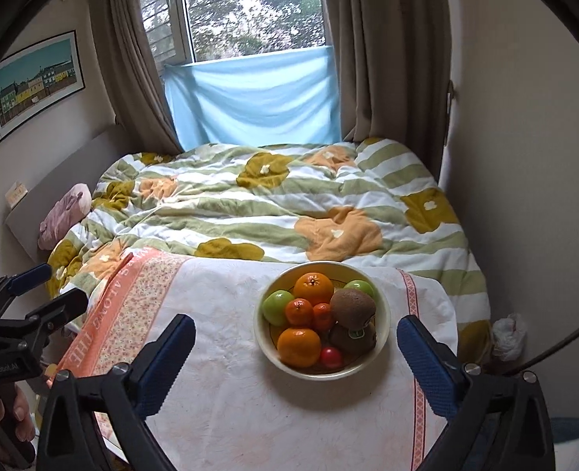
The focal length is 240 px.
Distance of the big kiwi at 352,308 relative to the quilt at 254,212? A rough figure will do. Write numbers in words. Sixty-six centimetres.
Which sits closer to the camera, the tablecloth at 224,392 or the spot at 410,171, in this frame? The tablecloth at 224,392.
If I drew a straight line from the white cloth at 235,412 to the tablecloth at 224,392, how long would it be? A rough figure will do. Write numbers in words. Four centimetres.
